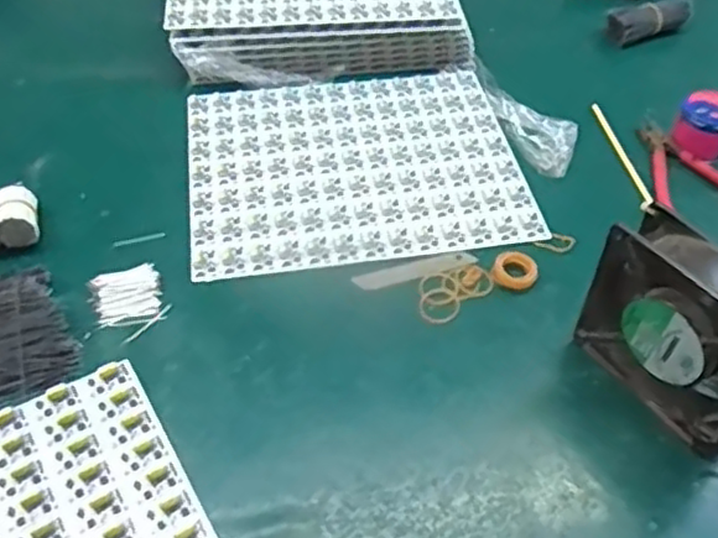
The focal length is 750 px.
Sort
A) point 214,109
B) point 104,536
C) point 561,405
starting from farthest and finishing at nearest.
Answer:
point 214,109
point 561,405
point 104,536

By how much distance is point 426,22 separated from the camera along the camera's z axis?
0.743m

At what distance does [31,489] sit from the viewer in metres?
0.463

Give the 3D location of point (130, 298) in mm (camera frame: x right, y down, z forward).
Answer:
(-172, 22, 566)

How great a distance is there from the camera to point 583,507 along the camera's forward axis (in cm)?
46.4

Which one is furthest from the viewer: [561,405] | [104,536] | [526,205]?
[526,205]

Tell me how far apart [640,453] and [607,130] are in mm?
327

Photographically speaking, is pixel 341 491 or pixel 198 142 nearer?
pixel 341 491

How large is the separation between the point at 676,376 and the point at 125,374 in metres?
0.366

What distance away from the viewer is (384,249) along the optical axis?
0.605 m

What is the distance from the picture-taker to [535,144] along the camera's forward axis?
683 millimetres

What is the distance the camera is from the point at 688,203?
64.5cm

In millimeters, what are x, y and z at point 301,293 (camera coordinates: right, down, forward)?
(-44, 19, 578)

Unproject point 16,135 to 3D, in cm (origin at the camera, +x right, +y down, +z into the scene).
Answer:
(-31.9, -12.5, 70.0)

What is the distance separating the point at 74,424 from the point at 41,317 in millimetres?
91

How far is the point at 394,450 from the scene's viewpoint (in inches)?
19.24

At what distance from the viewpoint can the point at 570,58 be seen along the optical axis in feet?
2.566

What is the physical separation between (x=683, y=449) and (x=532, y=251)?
0.189 m

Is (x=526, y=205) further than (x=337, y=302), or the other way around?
(x=526, y=205)

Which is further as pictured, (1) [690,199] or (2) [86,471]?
(1) [690,199]

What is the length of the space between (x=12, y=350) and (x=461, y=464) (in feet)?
1.044

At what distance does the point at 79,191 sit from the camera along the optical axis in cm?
65.0

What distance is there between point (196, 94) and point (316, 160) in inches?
5.83
